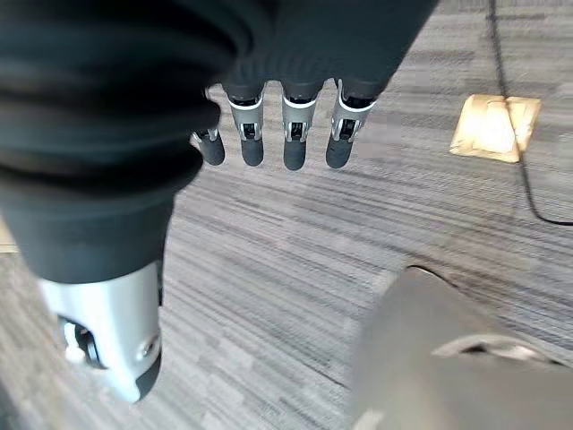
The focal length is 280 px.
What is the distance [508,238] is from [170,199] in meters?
0.567

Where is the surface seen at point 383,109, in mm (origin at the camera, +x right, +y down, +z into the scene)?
(206, -220, 525)

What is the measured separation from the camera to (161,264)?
7.3 centimetres

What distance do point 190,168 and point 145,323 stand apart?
0.130 feet

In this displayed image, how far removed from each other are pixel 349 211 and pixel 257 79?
502 mm

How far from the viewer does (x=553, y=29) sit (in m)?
0.419

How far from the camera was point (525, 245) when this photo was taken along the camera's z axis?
17.68 inches

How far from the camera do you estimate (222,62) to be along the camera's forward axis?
61mm

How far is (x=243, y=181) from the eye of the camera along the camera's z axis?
69.6 cm

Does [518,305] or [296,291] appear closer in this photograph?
[518,305]

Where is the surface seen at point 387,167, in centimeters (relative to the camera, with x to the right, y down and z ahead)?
(21.5, -11.3, 53.0)

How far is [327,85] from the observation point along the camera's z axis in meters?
0.584

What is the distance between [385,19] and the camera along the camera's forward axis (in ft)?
0.226

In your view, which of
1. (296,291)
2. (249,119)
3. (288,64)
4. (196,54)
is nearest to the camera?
(196,54)

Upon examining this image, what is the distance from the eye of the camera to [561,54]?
0.419 metres

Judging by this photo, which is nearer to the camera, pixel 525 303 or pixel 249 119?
pixel 249 119

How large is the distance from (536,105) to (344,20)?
567 millimetres

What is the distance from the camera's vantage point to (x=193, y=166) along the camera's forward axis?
0.067 metres

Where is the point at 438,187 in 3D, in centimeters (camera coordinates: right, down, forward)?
(29.1, -7.2, 49.7)

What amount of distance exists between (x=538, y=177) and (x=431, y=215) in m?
0.160

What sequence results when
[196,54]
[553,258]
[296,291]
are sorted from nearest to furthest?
[196,54], [553,258], [296,291]

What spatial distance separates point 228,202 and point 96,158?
67.7cm

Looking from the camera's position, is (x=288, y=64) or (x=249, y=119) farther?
(x=249, y=119)
